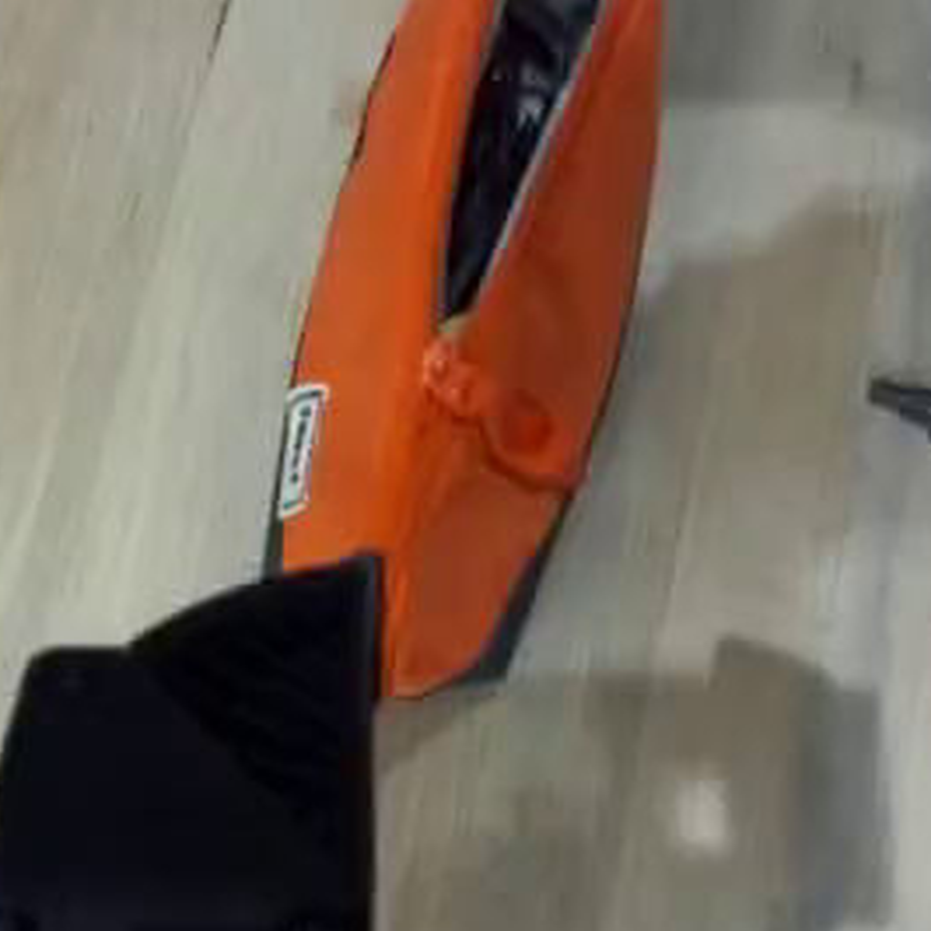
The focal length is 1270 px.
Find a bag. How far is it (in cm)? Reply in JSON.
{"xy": [502, 306], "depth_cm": 31.2}
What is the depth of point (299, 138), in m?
0.427
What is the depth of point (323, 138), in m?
0.426
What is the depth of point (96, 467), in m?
0.408
